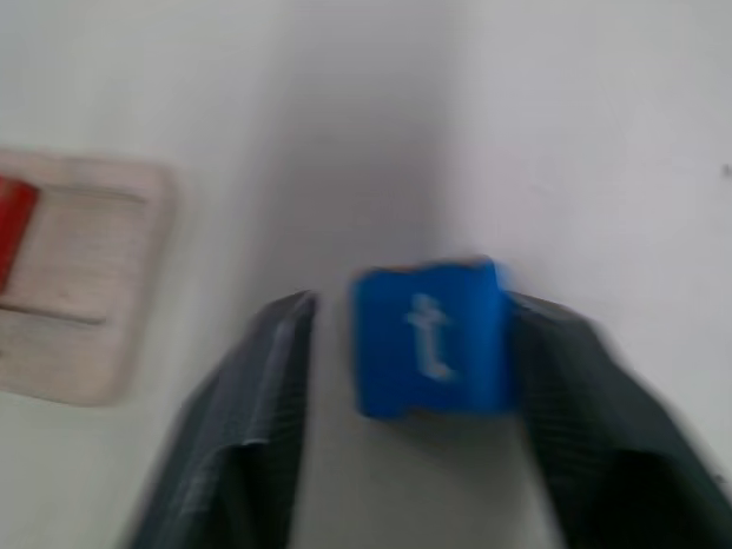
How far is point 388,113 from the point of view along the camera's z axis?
12.1cm

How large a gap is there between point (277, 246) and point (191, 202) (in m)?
0.03

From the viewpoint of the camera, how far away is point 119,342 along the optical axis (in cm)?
11.0

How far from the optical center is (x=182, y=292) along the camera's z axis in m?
0.11

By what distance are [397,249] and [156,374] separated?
6.4 cm

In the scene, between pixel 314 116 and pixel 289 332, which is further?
pixel 314 116

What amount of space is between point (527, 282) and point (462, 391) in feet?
0.10

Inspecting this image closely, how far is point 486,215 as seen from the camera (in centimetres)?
11.1

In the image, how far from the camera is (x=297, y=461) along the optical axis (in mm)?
85

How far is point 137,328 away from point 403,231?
68mm

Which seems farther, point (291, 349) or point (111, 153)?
point (111, 153)

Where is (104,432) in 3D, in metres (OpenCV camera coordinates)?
(-0.061, 0.037, 0.107)

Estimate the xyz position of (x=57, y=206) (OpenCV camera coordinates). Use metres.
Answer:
(-0.083, -0.018, 0.123)

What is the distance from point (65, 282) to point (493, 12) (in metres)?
0.13

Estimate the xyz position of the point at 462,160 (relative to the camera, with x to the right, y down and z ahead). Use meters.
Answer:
(0.024, -0.028, 0.115)

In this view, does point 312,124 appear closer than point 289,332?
No

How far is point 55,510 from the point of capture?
0.340 ft

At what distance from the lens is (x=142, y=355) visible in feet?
0.36

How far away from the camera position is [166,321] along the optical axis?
0.11 meters

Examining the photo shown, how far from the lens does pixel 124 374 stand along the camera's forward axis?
10.9cm

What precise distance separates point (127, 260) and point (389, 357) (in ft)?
0.23
